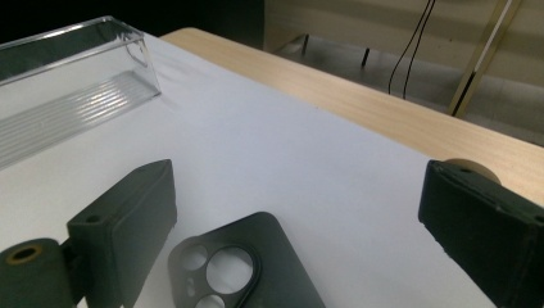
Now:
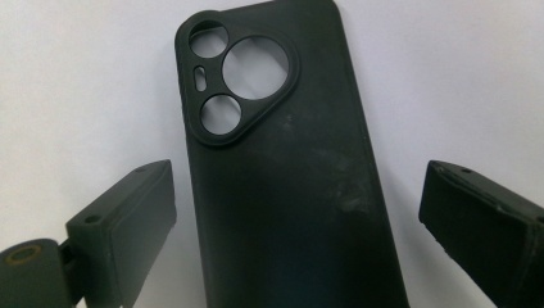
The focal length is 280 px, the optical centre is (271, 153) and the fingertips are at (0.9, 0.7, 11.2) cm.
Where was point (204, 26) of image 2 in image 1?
[189, 247]
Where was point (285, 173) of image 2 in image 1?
out of view
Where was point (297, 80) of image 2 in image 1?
[260, 271]
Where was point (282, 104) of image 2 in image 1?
[254, 291]
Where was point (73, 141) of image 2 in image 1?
out of view
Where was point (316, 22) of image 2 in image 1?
[264, 229]
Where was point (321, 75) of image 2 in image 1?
[276, 263]
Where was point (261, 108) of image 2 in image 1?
[239, 298]
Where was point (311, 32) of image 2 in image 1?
[262, 236]
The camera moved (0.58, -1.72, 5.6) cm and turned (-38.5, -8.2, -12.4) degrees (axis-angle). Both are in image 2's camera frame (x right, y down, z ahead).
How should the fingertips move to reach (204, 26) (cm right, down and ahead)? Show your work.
Same point in image 1: (189, 247)
Lens distortion: small
With the camera's turn undone = (189, 247) rotated by (38.5, 8.2, 12.4) degrees = (234, 37)
Shift in x = 234 - 204 = 30 px
Pixels from centre = 234 - 271 = -37 px
Depth = (focal length × move right - pixels from centre × move ahead) / shift = (280 × 0.58 - (-37) × 5.6) / 30 = (162.4 - (-207.2)) / 30 = 369.6 / 30 = 12.3 cm
Right of the camera = (x - centre x) × depth / focal length = (204 - 271) × 12.3 / 280 = -2.9 cm
Down from the camera = (y - centre y) × depth / focal length = (26 - 153) × 12.3 / 280 = -5.6 cm
From the fingertips = (right, down, depth) - fingertips = (-2.9, -5.6, 12.3) - (0.9, 0.7, 11.2) = (-3.8, -6.3, 1.1) cm
Between the fingers? no
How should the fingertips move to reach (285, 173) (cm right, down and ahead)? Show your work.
Same point in image 1: out of view, so can't triangulate
Estimated depth ≈ 11.4 cm
Right of the camera = (x - centre x) × depth / focal length = (285 - 271) × 11.4 / 280 = 0.6 cm
Down from the camera = (y - centre y) × depth / focal length = (173 - 153) × 11.4 / 280 = 0.8 cm
From the fingertips = (right, down, depth) - fingertips = (0.6, 0.8, 11.4) - (0.9, 0.7, 11.2) = (-0.3, 0.1, 0.2) cm
Between the fingers? yes
